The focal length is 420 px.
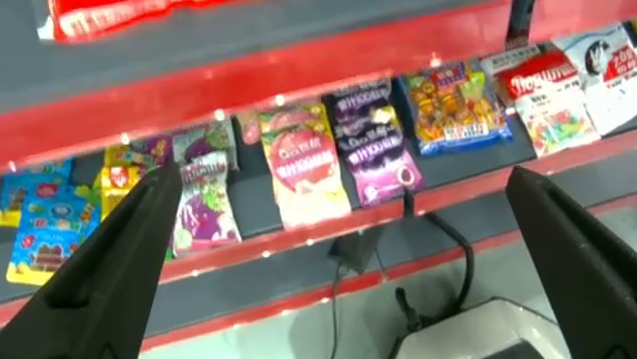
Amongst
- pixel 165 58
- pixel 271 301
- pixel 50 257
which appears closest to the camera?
pixel 165 58

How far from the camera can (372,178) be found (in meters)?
0.684

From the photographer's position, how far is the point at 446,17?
316 millimetres

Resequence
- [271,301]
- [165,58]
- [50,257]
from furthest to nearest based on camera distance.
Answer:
1. [271,301]
2. [50,257]
3. [165,58]

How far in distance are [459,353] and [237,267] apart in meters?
0.551

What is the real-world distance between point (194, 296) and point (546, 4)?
930 millimetres

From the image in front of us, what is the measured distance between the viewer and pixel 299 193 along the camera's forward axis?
0.673 metres

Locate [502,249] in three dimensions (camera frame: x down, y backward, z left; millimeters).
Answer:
(195, -1148, -504)

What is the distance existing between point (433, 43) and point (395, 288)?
0.852m

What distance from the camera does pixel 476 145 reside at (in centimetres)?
70.7

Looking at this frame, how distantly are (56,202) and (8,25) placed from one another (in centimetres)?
41.4

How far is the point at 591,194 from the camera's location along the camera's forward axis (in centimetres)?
112.6

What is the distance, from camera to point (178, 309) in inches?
39.23

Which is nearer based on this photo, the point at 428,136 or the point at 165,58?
the point at 165,58

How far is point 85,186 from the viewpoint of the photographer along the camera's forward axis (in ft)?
2.262

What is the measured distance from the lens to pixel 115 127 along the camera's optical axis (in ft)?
1.029

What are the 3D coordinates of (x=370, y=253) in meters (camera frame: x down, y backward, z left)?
(0.187, -1.040, -0.129)

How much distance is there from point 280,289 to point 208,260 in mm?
387

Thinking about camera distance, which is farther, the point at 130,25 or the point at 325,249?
the point at 325,249

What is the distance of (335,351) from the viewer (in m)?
1.030

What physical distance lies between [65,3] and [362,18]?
21.4 centimetres

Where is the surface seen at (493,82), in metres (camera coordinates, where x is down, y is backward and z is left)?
(-0.170, -0.749, -0.307)

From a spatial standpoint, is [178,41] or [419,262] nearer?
[178,41]
